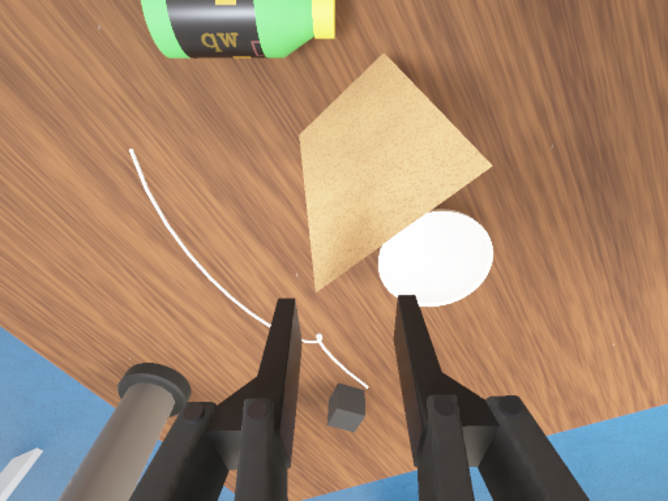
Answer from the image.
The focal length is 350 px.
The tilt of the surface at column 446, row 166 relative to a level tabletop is 76°.
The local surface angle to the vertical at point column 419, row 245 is 90°.
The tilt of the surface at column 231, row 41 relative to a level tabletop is 39°.
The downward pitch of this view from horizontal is 59°.
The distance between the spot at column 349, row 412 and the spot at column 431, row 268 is 211 millimeters.
